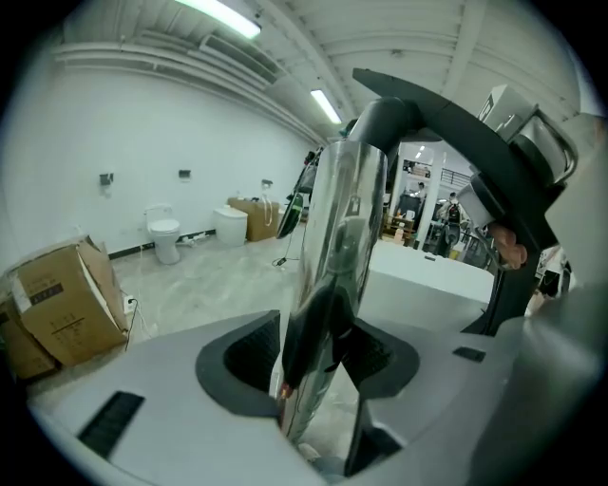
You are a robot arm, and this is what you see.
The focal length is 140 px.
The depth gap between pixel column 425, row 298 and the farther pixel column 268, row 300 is 0.52 m.
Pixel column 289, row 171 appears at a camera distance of 3.46 m.
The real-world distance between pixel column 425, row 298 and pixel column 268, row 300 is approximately 1.09 m.
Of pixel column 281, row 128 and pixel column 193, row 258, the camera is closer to pixel column 193, row 258.
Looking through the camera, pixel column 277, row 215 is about 2.54 m away.
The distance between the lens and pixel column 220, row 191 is 2.16 m.
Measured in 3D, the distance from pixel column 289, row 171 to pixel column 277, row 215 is 1.63 m.
